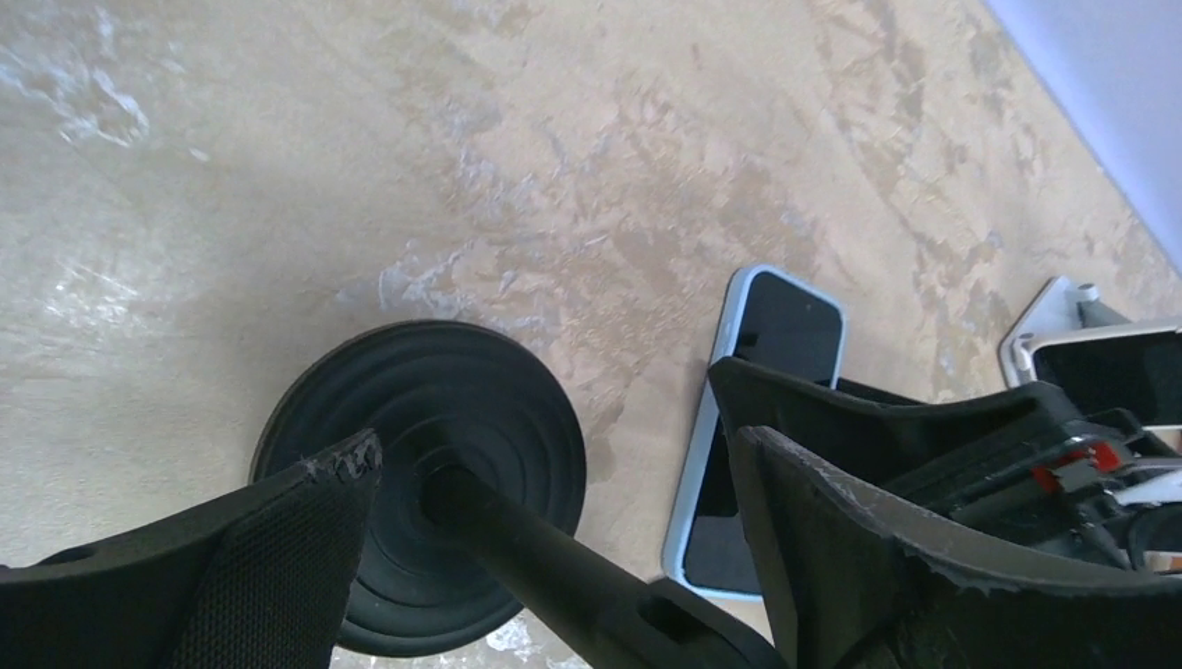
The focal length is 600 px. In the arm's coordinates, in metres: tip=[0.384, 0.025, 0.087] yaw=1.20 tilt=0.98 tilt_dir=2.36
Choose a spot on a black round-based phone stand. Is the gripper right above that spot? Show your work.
Black round-based phone stand: at (476, 404)
Spot straight below the gripper: (474, 418)
Gap right in the image ~ 0.000 m
Gap up in the image ~ 0.004 m
Image right, in the arm's axes = (cos(yaw), sin(yaw)) = (cos(1.20), sin(1.20)) = (0.362, 0.932)
Image up, in the arm's axes = (-sin(yaw), cos(yaw)) = (-0.932, 0.362)
Move = gap right * image right + gap up * image up = 0.000 * (0.362, 0.932) + 0.004 * (-0.932, 0.362) = (-0.004, 0.001) m
Target = tip + move = (0.384, 0.025) + (-0.004, 0.001) = (0.380, 0.026) m
Length of the move = sqrt((-0.004)**2 + 0.001**2) = 0.004 m
Lined up (within 0.02 m)? 0.004 < 0.02, so yes
